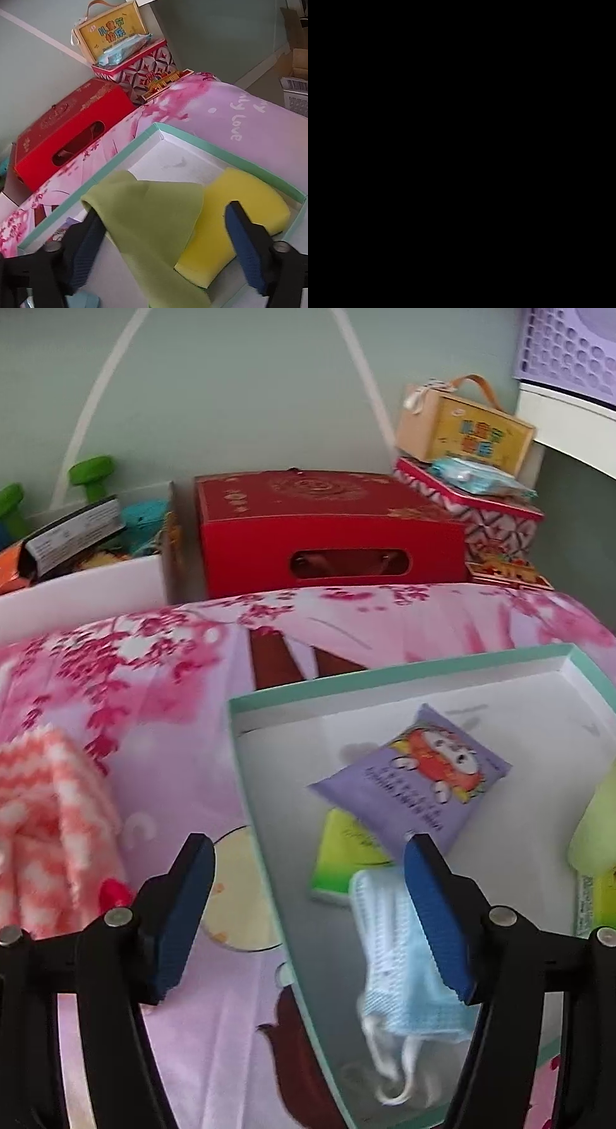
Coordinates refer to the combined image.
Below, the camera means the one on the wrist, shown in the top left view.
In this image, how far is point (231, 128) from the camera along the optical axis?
27.7 centimetres

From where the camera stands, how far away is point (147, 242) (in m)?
0.11

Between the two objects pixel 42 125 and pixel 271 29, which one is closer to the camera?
pixel 42 125

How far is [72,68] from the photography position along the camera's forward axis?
65.8cm

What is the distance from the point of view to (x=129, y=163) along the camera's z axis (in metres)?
0.31

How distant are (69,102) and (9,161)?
0.25m

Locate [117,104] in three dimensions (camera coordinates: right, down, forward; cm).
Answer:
(-9.0, -12.0, 51.2)

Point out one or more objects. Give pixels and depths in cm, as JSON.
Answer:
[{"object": "yellow sponge", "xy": [259, 196], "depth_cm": 15.3}, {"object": "green cloth", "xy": [157, 236], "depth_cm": 12.0}]

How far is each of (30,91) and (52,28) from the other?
8.64 inches

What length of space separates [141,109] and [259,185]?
1.036 feet

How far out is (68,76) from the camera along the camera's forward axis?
2.169ft

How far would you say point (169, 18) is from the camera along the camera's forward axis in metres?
0.74

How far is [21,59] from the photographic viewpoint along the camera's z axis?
1.827ft

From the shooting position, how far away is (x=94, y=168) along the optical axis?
357 millimetres

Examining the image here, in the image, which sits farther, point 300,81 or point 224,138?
point 300,81

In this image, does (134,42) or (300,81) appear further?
(134,42)

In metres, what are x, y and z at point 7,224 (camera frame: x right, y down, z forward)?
(-0.311, 0.151, 0.365)

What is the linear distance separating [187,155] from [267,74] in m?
1.19
